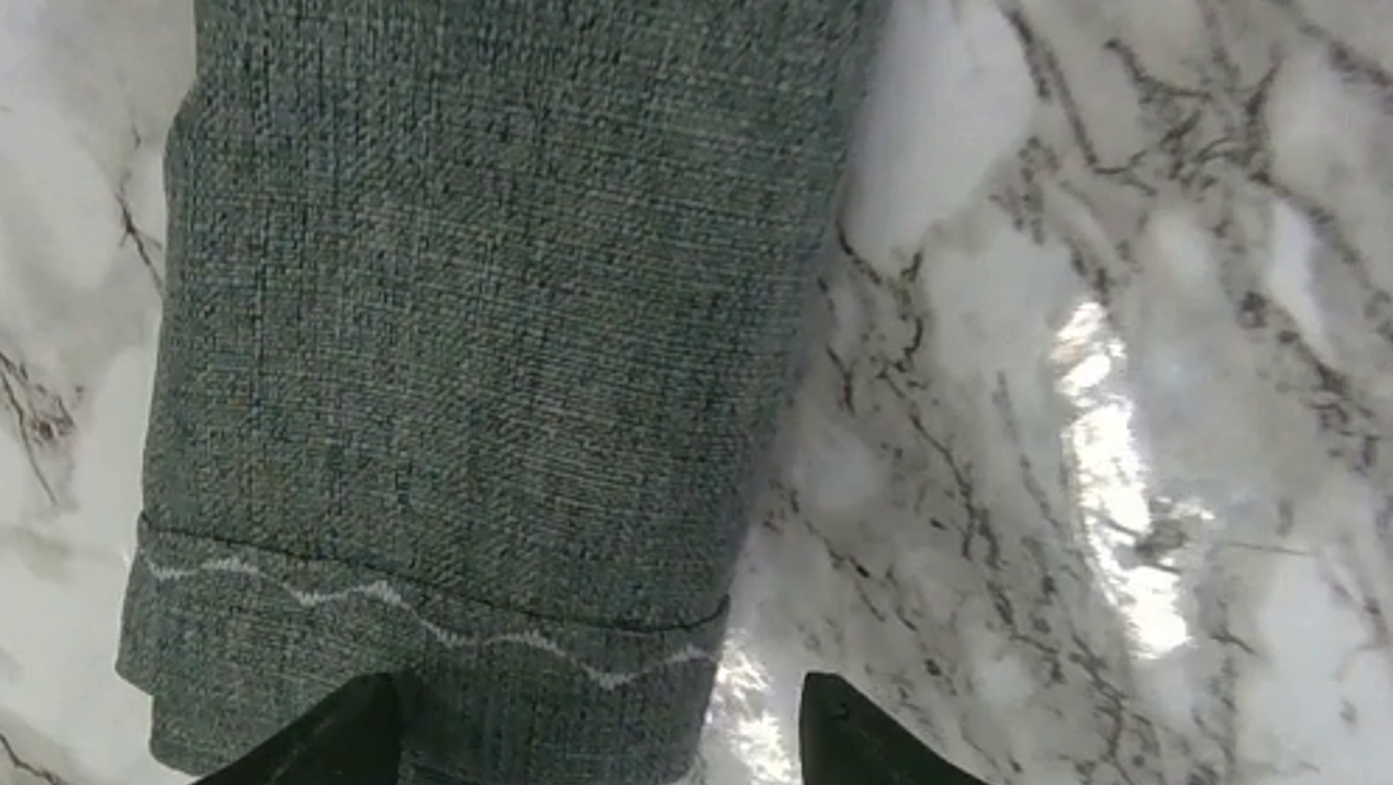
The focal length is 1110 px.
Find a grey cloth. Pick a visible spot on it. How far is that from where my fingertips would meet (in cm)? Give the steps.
Where the fingertips would meet: pixel (596, 701), depth: about 14.9 cm
Grey cloth: pixel (505, 155), depth: about 12.7 cm
Forward = object depth - fingertip depth = 12.7 - 14.9 = -2.2 cm
Right of the fingertips: about -1.0 cm
Down from the fingertips: about -6.6 cm
Distance = sqrt(forward^2 + right^2 + down^2) = sqrt((-2.2)^2 + (-1.0)^2 + (-6.6)^2) = 7.0 cm
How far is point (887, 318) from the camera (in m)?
0.152
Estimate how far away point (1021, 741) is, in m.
0.174
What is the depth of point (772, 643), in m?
0.175
